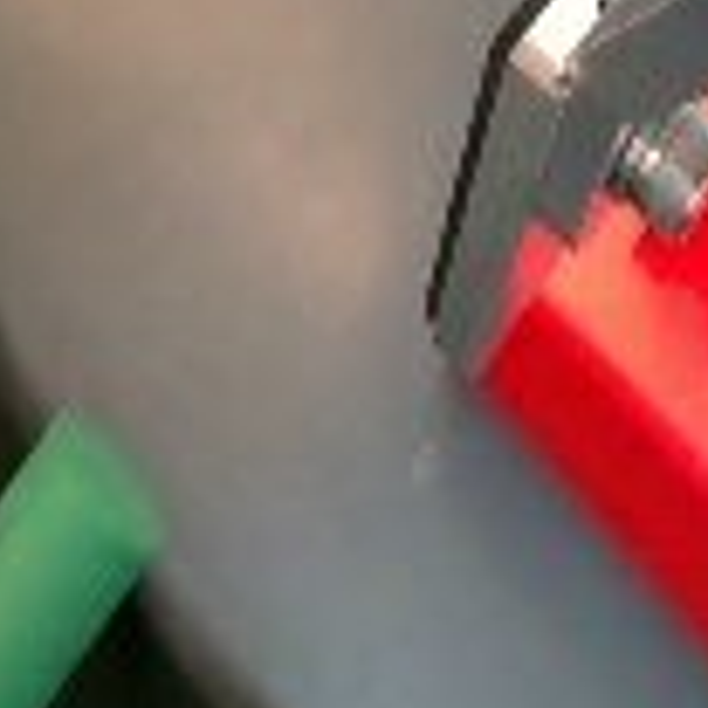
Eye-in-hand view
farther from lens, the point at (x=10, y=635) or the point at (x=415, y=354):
the point at (x=415, y=354)
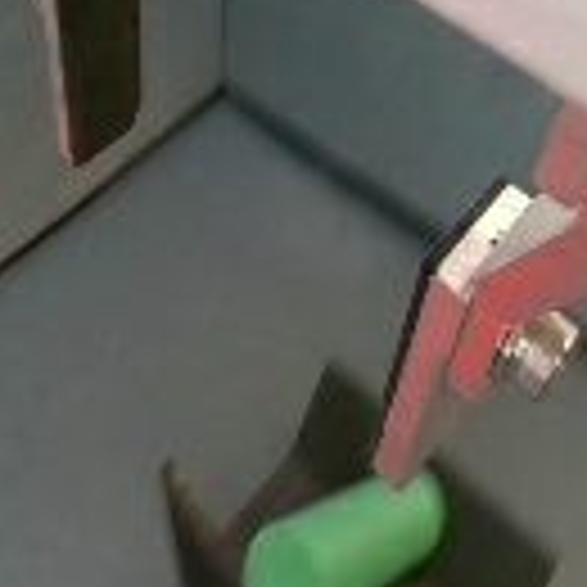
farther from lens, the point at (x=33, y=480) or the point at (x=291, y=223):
the point at (x=291, y=223)
